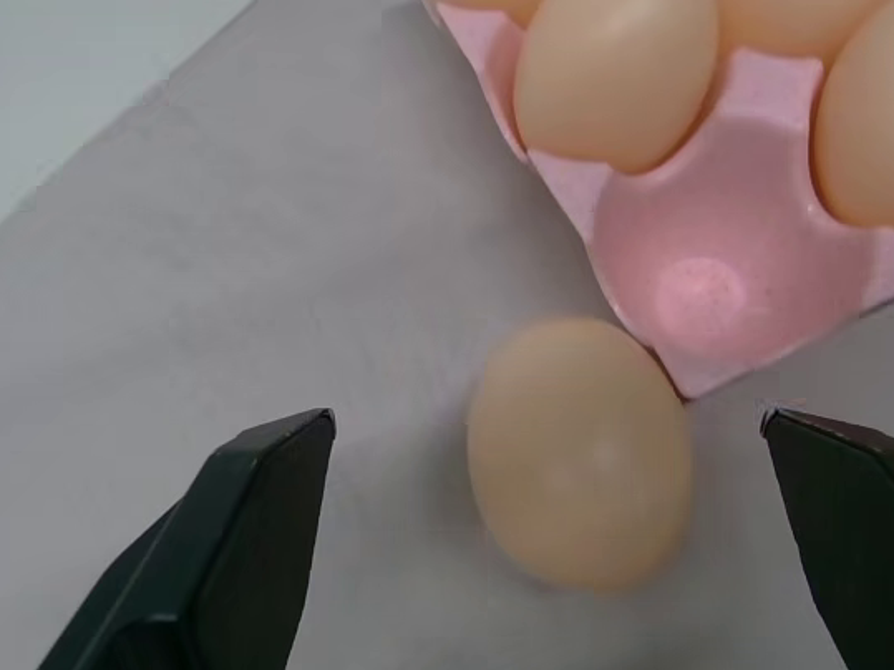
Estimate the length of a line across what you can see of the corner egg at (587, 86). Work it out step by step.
Real size ≈ 3.6 cm
Opposite edges: (516, 86), (709, 86)
Size in pixels = 709 - 516 = 193 px
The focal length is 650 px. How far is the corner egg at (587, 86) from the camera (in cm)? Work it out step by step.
Distance = focal length · real size / size in pixels = 650 · 3.6 / 193 = 12.1 cm
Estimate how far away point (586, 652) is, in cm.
11.6
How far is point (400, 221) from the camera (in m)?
0.151
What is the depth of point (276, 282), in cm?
14.8
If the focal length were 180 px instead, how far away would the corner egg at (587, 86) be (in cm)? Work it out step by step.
Distance = focal length · real size / size in pixels = 180 · 3.6 / 193 = 3.4 cm
